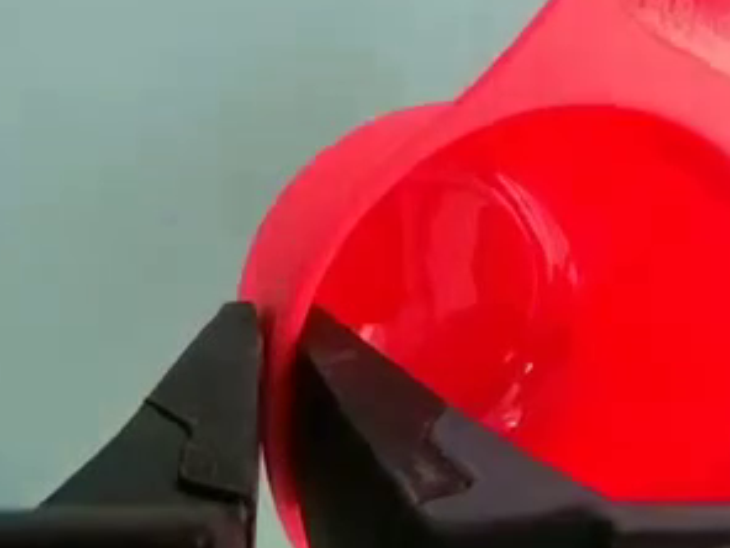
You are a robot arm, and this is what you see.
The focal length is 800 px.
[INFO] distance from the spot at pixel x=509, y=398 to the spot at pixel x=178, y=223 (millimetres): 99
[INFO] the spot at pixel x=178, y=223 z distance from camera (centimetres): 20
